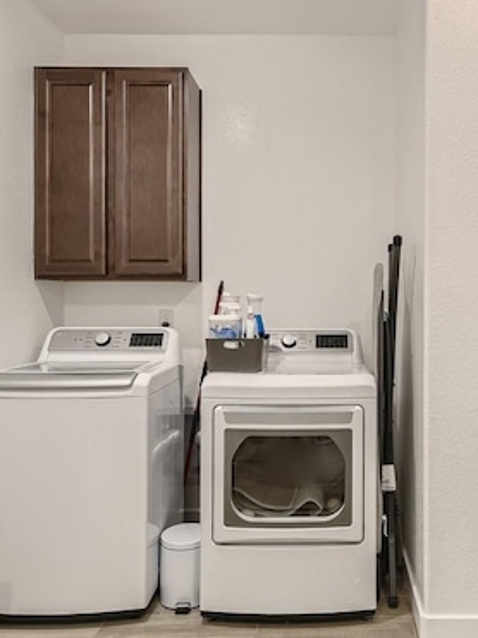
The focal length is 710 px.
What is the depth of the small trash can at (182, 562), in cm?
290.2
